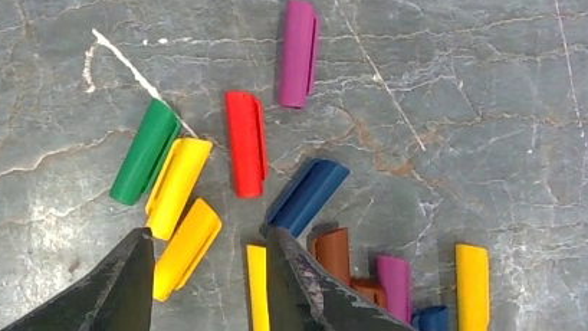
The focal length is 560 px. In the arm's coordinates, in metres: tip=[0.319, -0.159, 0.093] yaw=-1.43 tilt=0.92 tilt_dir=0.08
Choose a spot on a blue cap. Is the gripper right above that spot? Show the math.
Blue cap: pixel (321, 176)
Spot straight below the gripper: (194, 226)
Error right in the picture: about 0.049 m
Error up in the picture: about 0.019 m
Picture right, in the arm's axes = (cos(yaw), sin(yaw)) = (cos(-1.43), sin(-1.43)) = (0.140, -0.990)
Picture up, in the arm's axes = (-sin(yaw), cos(yaw)) = (0.990, 0.140)
Move = error right * picture right + error up * picture up = 0.049 * (0.140, -0.990) + 0.019 * (0.990, 0.140) = (0.026, -0.046) m
Target = tip + move = (0.319, -0.159) + (0.026, -0.046) = (0.345, -0.205) m
Distance to move = sqrt(0.026^2 + (-0.046)^2) = 0.053 m
Lined up (within 0.02 m)? 0.053 >= 0.02, so no
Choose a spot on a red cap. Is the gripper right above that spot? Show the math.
Red cap: pixel (245, 108)
Spot straight below the gripper: (194, 226)
Error right in the picture: about 0.020 m
Error up in the picture: about 0.046 m
Picture right, in the arm's axes = (cos(yaw), sin(yaw)) = (cos(-1.43), sin(-1.43)) = (0.140, -0.990)
Picture up, in the arm's axes = (-sin(yaw), cos(yaw)) = (0.990, 0.140)
Move = error right * picture right + error up * picture up = 0.020 * (0.140, -0.990) + 0.046 * (0.990, 0.140) = (0.048, -0.013) m
Target = tip + move = (0.319, -0.159) + (0.048, -0.013) = (0.367, -0.172) m
Distance to move = sqrt(0.048^2 + (-0.013)^2) = 0.050 m
Lined up (within 0.02 m)? 0.050 >= 0.02, so no
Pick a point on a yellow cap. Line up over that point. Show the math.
Yellow cap: pixel (187, 156)
Spot straight below the gripper: (194, 226)
Error right in the picture: about -0.003 m
Error up in the picture: about 0.028 m
Picture right, in the arm's axes = (cos(yaw), sin(yaw)) = (cos(-1.43), sin(-1.43)) = (0.140, -0.990)
Picture up, in the arm's axes = (-sin(yaw), cos(yaw)) = (0.990, 0.140)
Move = error right * picture right + error up * picture up = -0.003 * (0.140, -0.990) + 0.028 * (0.990, 0.140) = (0.027, 0.007) m
Target = tip + move = (0.319, -0.159) + (0.027, 0.007) = (0.346, -0.152) m
Distance to move = sqrt(0.027^2 + 0.007^2) = 0.028 m
Lined up before moving (within 0.02 m)? 0.028 >= 0.02, so no
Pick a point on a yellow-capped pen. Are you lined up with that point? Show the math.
Yellow-capped pen: pixel (472, 259)
Spot straight below the gripper: (194, 226)
Error right in the picture: about 0.111 m
Error up in the picture: about -0.014 m
Picture right, in the arm's axes = (cos(yaw), sin(yaw)) = (cos(-1.43), sin(-1.43)) = (0.140, -0.990)
Picture up, in the arm's axes = (-sin(yaw), cos(yaw)) = (0.990, 0.140)
Move = error right * picture right + error up * picture up = 0.111 * (0.140, -0.990) + (-0.014) * (0.990, 0.140) = (0.002, -0.112) m
Target = tip + move = (0.319, -0.159) + (0.002, -0.112) = (0.321, -0.271) m
Distance to move = sqrt(0.002^2 + (-0.112)^2) = 0.112 m
Lined up (within 0.02 m)? 0.112 >= 0.02, so no
